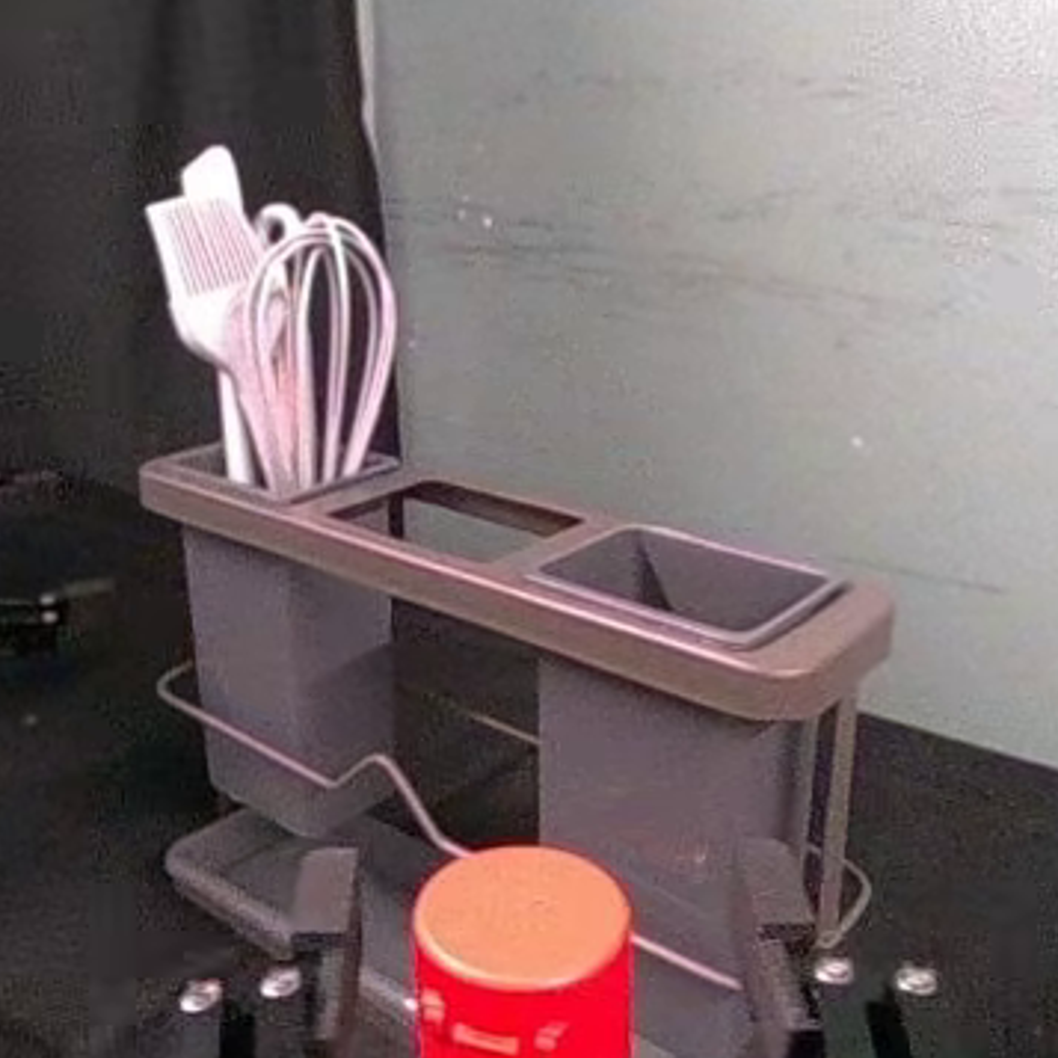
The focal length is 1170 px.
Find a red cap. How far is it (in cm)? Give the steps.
Pixel: (520, 973)
Endpoints: (416, 985), (632, 985)
Apparent span = 632 - 416 = 216 px
Real span ≈ 2.8 cm
Depth = focal length · real span / apparent span = 1170 · 2.8 / 216 = 15.2 cm
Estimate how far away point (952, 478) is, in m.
0.783
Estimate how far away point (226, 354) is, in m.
0.359
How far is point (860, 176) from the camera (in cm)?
76.8
